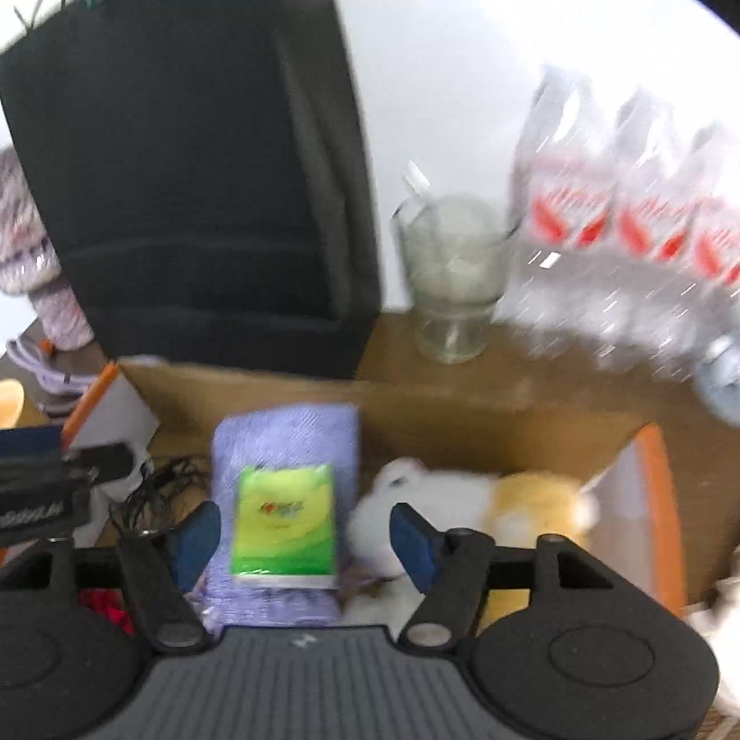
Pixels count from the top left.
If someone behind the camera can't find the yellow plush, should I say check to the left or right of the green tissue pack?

right

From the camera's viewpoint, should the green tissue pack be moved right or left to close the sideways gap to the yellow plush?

right

